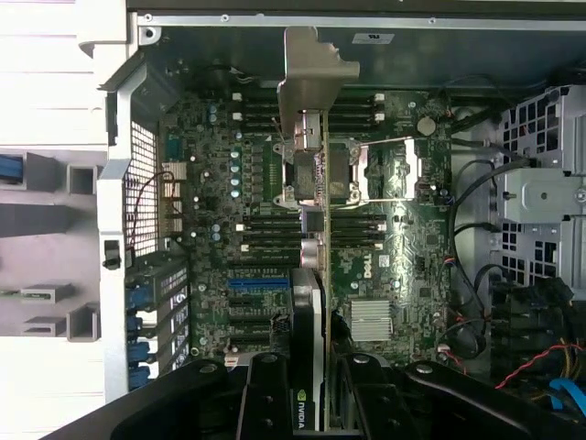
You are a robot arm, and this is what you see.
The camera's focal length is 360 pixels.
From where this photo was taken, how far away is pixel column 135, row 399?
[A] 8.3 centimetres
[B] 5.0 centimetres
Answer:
A
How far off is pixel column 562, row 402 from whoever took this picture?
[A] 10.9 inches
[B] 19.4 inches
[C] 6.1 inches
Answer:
A
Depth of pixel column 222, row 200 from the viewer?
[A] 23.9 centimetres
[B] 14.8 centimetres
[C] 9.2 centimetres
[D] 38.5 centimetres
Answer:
D
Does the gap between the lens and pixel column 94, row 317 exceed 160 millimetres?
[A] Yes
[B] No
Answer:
A
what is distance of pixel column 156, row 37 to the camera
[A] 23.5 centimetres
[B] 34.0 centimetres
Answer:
A
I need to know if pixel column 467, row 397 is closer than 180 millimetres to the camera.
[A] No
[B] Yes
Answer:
B
